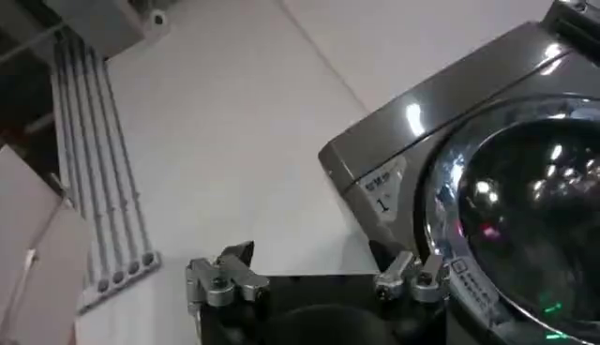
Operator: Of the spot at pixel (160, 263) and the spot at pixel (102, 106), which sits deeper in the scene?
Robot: the spot at pixel (102, 106)
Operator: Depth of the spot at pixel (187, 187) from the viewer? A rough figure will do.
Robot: 1.8 m
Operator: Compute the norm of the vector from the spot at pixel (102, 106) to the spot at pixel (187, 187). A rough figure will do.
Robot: 1.2 m
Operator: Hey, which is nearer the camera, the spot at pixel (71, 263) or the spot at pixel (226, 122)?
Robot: the spot at pixel (71, 263)
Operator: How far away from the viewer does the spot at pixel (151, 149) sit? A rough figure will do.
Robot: 2.1 m
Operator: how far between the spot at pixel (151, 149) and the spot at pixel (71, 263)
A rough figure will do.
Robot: 1.0 m
